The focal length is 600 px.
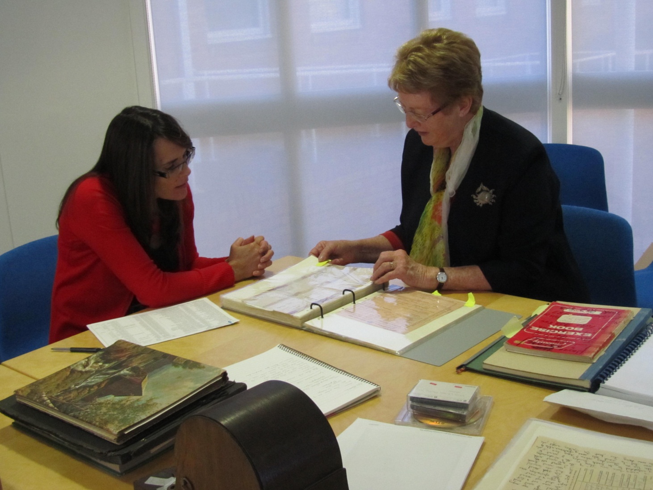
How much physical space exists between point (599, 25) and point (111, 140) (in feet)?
8.84

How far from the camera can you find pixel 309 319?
1.51 m

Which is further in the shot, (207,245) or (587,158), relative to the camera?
(207,245)

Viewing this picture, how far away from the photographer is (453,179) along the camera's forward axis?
1.85 m

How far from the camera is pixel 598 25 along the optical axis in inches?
128

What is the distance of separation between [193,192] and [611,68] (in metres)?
2.38

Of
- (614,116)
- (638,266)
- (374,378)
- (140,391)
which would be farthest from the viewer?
(614,116)

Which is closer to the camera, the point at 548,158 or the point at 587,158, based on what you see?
the point at 548,158

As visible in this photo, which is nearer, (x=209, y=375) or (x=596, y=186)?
(x=209, y=375)

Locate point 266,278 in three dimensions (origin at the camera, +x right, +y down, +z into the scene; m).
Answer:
(-0.19, 0.11, 1.92)

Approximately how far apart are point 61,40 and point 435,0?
2.00m

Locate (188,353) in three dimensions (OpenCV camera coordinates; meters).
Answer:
(-0.32, 0.25, 1.39)

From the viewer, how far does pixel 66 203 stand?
182 cm

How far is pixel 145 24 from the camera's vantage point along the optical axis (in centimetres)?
309

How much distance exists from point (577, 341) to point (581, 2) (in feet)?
9.02

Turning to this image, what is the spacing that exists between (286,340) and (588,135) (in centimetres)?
267

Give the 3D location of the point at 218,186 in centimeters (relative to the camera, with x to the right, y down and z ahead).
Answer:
(-61, -33, 339)

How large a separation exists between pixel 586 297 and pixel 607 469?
1094 mm

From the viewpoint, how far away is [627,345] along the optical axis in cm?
117

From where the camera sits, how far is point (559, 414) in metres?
1.01

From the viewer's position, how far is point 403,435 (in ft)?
3.21

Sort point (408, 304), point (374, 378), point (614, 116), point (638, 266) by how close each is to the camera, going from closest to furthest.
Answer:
1. point (374, 378)
2. point (408, 304)
3. point (638, 266)
4. point (614, 116)

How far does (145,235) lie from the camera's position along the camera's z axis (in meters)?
1.90
